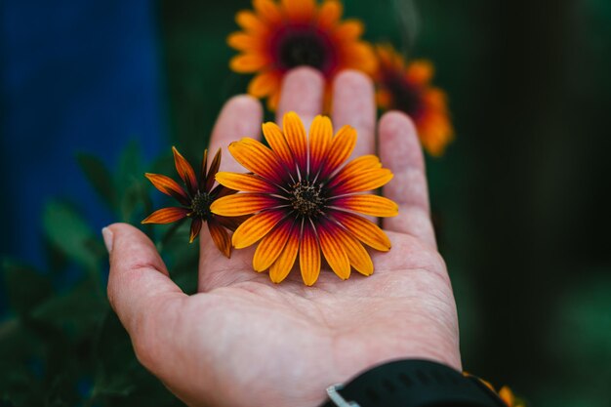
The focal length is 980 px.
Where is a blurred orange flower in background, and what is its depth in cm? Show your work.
Location: (414, 97)
Edges: (379, 45), (446, 145)
Size in pixels = √((446 − 379)² + (145 − 45)²) = 120 px
Physical size ≈ 5.3 cm
Distance = focal length × physical size ÷ size in pixels = 980 × 5.3 ÷ 120 = 43.3 cm
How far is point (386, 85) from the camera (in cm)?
42.1
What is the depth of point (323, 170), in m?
0.327
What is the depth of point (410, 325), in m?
0.291
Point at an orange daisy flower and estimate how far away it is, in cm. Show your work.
Location: (305, 200)
Edges: (229, 147), (384, 251)
Size in pixels = √((384 − 229)² + (251 − 147)²) = 187 px
Physical size ≈ 6.0 cm
Distance = focal length × physical size ÷ size in pixels = 980 × 6.0 ÷ 187 = 31.4 cm
